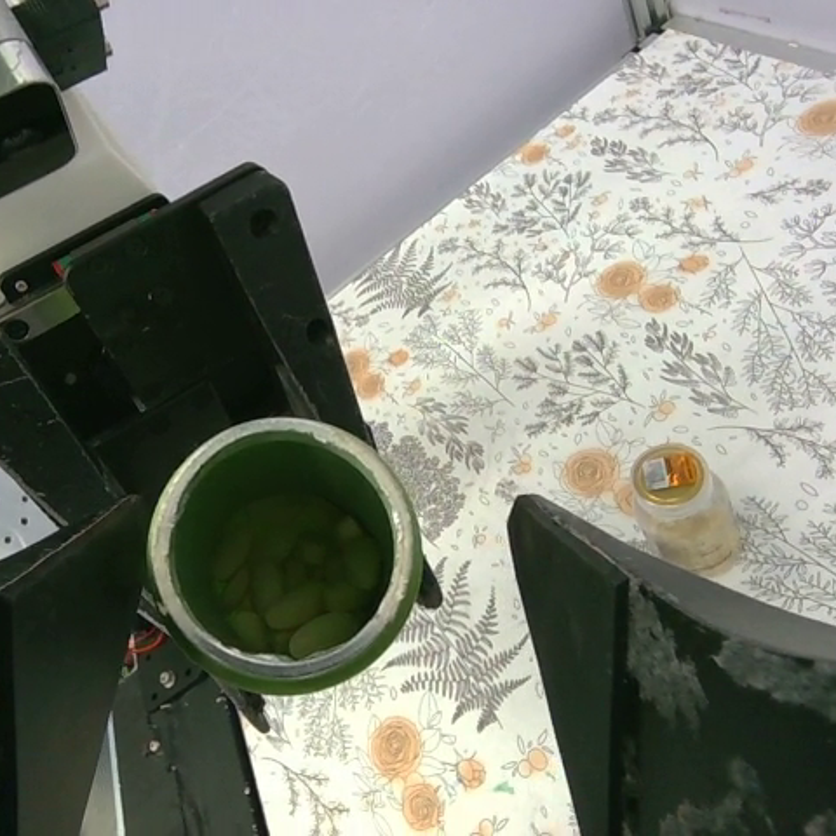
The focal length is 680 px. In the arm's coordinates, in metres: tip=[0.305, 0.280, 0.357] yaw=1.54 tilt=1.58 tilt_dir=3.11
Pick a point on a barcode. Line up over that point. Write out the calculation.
Barcode: at (657, 478)
Going straight down, the gripper lands at: (324, 514)
Offset right in the image ≈ 0.064 m
Offset up in the image ≈ 0.134 m
Image right, in the arm's axes = (cos(yaw), sin(yaw)) = (cos(1.54), sin(1.54)) = (0.031, 1.000)
Image up, in the arm's axes = (-sin(yaw), cos(yaw)) = (-1.000, 0.031)
Move = offset right * image right + offset up * image up = 0.064 * (0.031, 1.000) + 0.134 * (-1.000, 0.031) = (-0.132, 0.068) m
Target = tip + move = (0.305, 0.280) + (-0.132, 0.068) = (0.173, 0.348) m
Distance to move = sqrt((-0.132)^2 + 0.068^2) = 0.148 m
Lined up already (within 0.02 m)? 0.148 >= 0.02, so no
